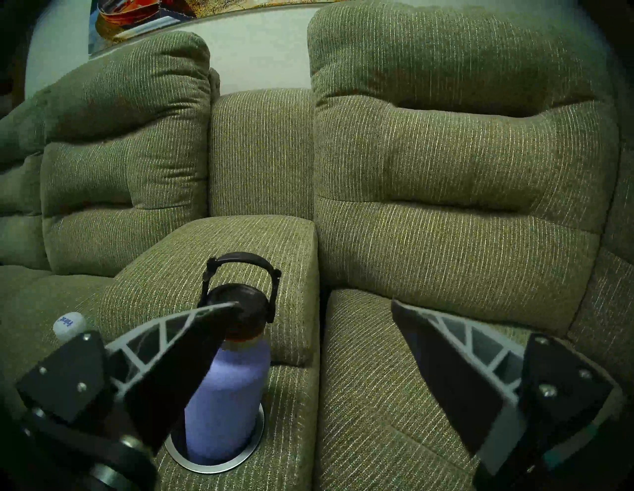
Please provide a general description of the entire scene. The photo shows an upholstered sofa with a central console, in front of a pale wall with part of a colorful picture at the top. A bottle with a dark lid and a looped handle stands in a cup holder, and a small white ball rests on the seat to the left. Two dark gripper fingers extend into the view from the lower corners.
What's the camera's distance to the surface at (356, 445)? 248 millimetres
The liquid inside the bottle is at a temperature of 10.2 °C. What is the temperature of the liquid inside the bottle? 10.2 °C
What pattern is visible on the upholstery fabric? The fabric has a pattern of fine, light, broken lines.
Say whether the surface at (289, 81) is located less than 380 millimetres from the camera that shot this. no
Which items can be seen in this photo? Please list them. Sofa, bottle, cup holder, small ball, wall picture, gripper fingers
